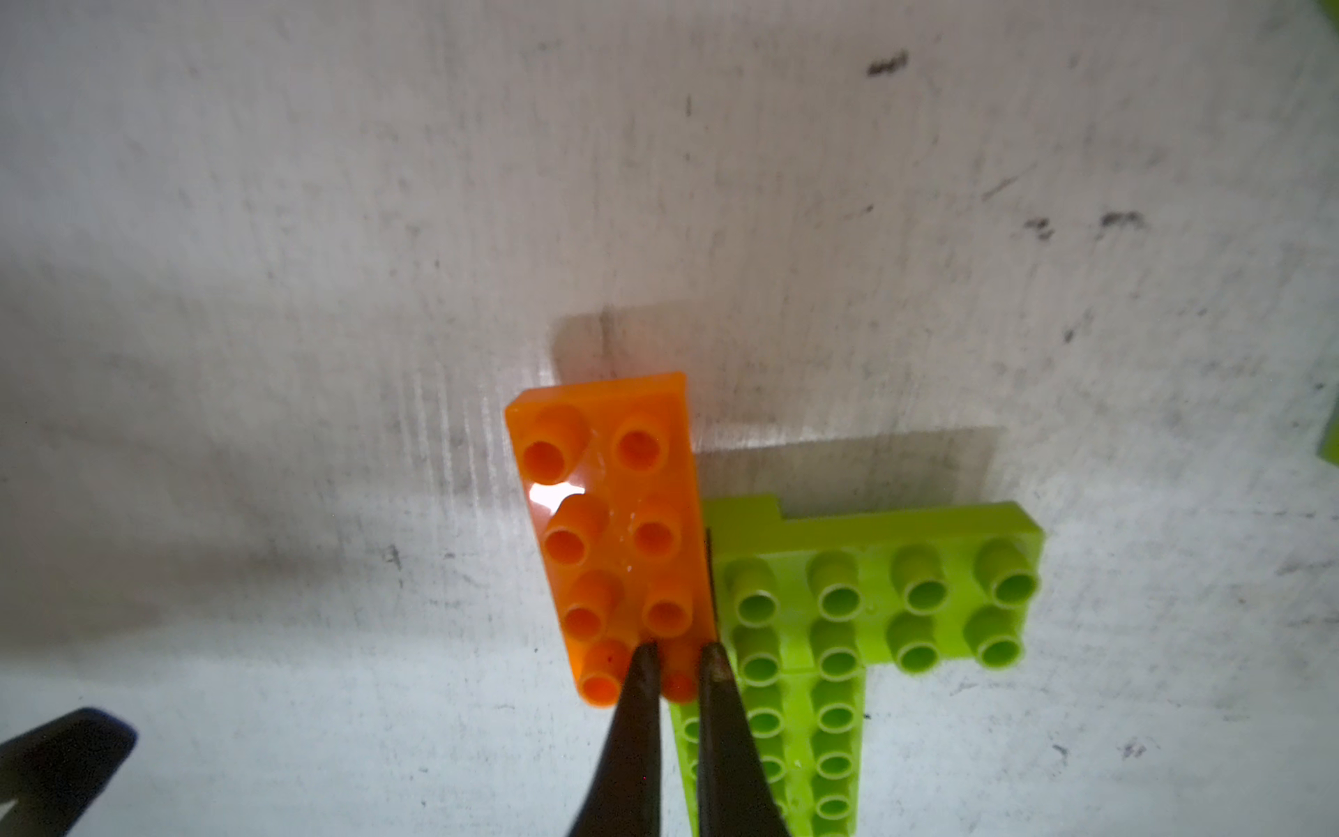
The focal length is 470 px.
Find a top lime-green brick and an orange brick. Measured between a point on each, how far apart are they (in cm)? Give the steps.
Top lime-green brick: pixel (909, 588), depth: about 9.2 cm
Orange brick: pixel (602, 448), depth: about 8.4 cm
Offset in the image plane: about 6.4 cm
Depth offset = 9.2 - 8.4 = 0.8 cm
Straight-line distance = sqrt(offset in the image plane^2 + depth offset^2) = sqrt(6.4^2 + 0.8^2) = 6.4 cm
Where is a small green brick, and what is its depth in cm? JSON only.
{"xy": [806, 713], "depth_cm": 11.0}
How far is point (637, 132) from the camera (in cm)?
8.4
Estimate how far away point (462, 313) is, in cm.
9.5
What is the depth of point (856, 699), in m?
0.106
